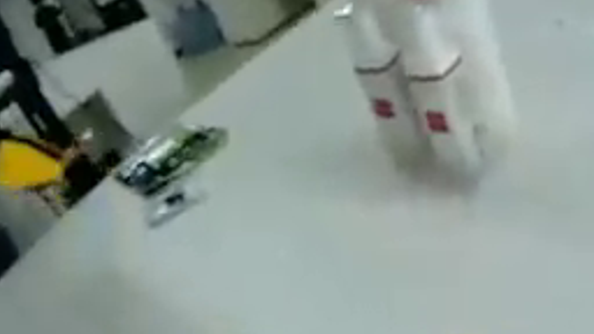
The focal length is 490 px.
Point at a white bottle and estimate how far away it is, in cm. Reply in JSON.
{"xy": [377, 59], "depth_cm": 30.1}
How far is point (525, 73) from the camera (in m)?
0.39
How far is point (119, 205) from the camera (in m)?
0.49
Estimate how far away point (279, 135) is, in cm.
47.5
